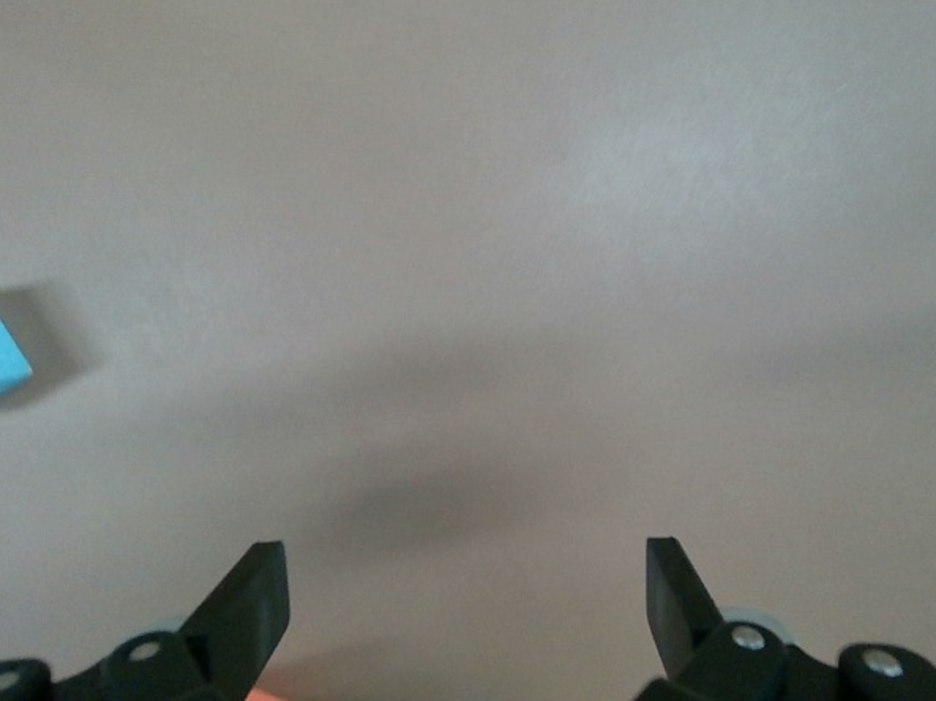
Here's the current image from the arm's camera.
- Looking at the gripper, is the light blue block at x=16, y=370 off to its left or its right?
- Left.
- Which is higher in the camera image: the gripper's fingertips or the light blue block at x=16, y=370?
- The light blue block at x=16, y=370.
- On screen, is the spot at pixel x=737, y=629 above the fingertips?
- No.
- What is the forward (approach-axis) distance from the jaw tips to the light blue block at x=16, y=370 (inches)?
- Roughly 8.6 inches.
